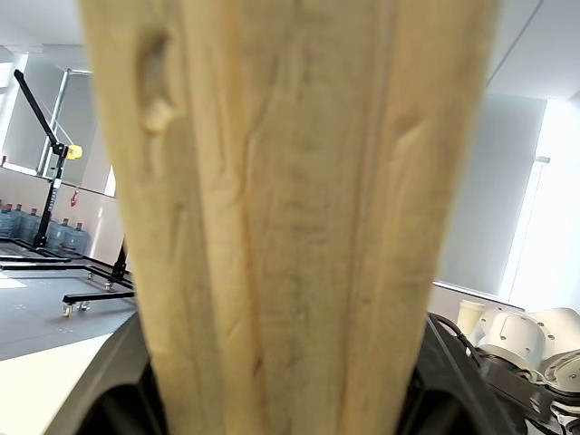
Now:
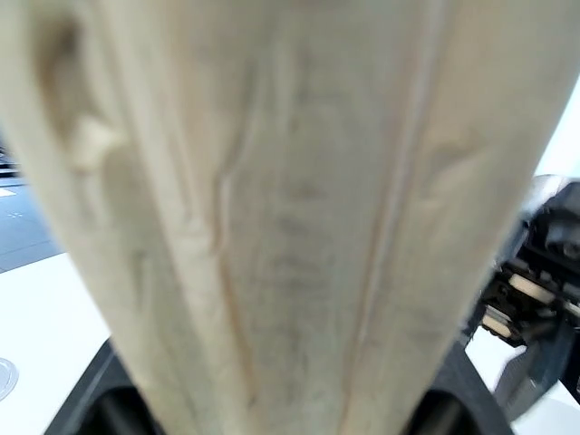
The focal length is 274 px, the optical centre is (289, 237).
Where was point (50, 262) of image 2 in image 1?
[60, 355]
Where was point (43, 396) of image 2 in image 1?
out of view
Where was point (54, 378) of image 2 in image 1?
out of view
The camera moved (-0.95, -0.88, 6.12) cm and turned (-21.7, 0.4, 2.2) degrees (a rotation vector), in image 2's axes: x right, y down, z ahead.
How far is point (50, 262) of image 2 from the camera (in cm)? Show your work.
In image 1: (60, 355)
Lens distortion: small
Corrected for the turn = (60, 355) rotated by (21.7, -0.4, -2.2) degrees = (79, 253)
Shift in x = 79 − 50 = 29 px
Pixels from centre = 79 − 289 = -210 px
Depth = (focal length × move right − pixels from centre × move ahead) / shift = (274 × (-0.95) − (-210) × 6.12) / 29 = (-260.3 − (-1285.2)) / 29 = 1024.9 / 29 = 35.3 cm
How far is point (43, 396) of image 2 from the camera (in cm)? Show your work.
In image 1: out of view, so can't triangulate
Estimated depth ≈ 21.0 cm
